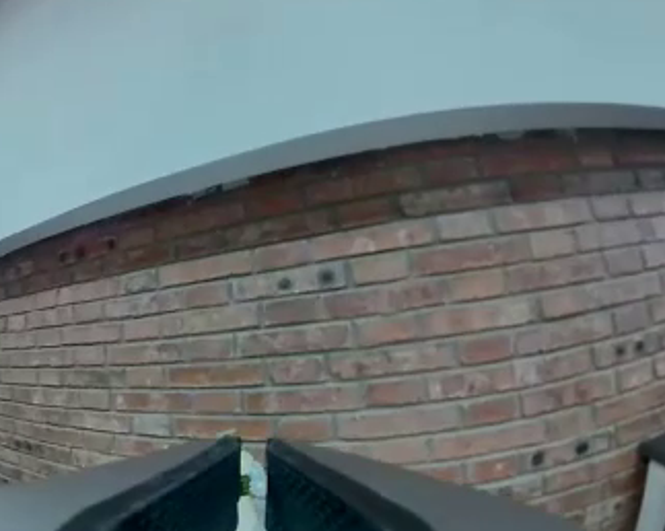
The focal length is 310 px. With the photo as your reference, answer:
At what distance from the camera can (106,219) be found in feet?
2.179

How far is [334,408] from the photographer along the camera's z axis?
56.2 centimetres

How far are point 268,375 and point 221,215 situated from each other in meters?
0.359

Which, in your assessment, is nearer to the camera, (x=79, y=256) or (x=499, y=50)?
(x=499, y=50)

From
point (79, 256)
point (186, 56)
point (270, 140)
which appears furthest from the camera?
point (79, 256)

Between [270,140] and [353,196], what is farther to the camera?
[353,196]

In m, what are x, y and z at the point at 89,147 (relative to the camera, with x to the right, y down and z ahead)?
(-0.535, -0.290, 0.548)

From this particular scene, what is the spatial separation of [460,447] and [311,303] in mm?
399

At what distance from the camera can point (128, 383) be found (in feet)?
1.933

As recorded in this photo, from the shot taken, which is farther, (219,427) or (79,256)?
(79,256)

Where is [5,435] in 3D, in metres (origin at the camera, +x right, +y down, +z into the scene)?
(-1.061, 0.569, 0.570)

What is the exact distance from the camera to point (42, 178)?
55.1 cm

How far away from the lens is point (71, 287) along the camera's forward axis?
0.642 metres

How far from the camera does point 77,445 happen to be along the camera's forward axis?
0.562 meters

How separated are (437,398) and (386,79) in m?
0.574

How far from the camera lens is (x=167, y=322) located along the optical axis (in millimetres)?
611

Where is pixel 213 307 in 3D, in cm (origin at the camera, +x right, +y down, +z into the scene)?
(-24.8, 8.8, 61.0)

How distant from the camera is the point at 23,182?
55.7cm

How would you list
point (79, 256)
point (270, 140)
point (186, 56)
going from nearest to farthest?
point (270, 140) → point (186, 56) → point (79, 256)

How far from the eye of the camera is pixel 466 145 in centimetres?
63.4

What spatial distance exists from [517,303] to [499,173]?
0.256 meters

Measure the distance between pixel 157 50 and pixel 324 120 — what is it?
0.468 m

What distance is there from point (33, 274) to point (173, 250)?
0.533 m
